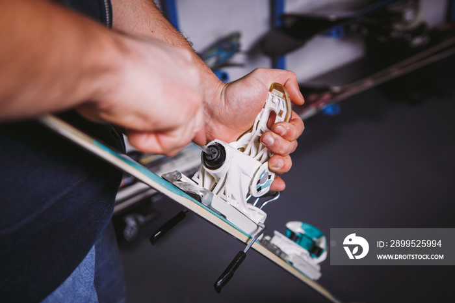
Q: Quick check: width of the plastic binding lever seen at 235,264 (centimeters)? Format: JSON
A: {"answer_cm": 1.3}
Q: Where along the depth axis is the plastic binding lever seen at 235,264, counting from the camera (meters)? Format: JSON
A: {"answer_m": 0.577}
